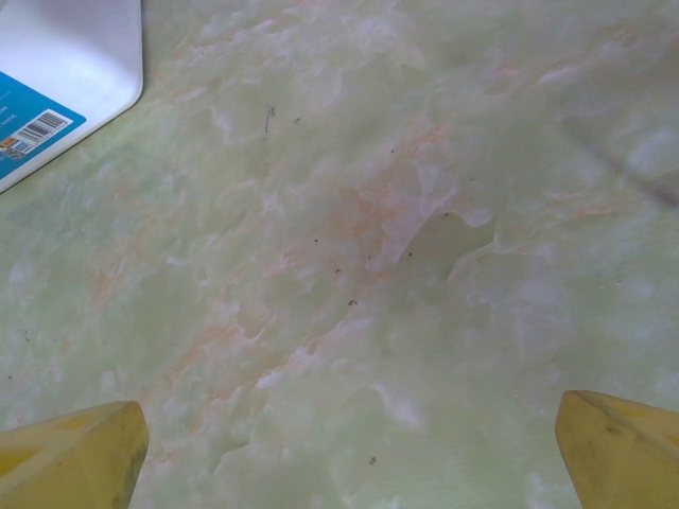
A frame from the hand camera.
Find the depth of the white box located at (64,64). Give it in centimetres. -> 28.0 centimetres
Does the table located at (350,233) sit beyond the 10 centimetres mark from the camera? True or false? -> true
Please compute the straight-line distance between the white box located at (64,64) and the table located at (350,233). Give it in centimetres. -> 23.8 centimetres
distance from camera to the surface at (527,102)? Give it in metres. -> 0.195 metres
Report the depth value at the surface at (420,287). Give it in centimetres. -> 19.3 centimetres
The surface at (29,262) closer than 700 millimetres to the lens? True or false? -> true
